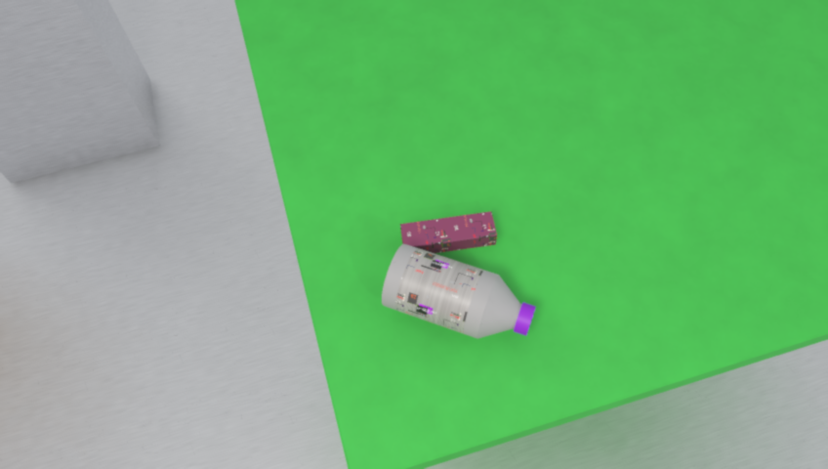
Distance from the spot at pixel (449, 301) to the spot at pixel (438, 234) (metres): 0.103 m
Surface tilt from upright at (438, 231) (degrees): 90 deg
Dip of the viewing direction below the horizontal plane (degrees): 60 deg
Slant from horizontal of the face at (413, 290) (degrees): 39 deg
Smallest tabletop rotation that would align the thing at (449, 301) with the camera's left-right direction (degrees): 22 deg
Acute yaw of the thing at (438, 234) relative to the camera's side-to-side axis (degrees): 8 deg
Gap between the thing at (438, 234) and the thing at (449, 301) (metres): 0.008 m
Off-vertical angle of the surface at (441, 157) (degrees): 90 deg
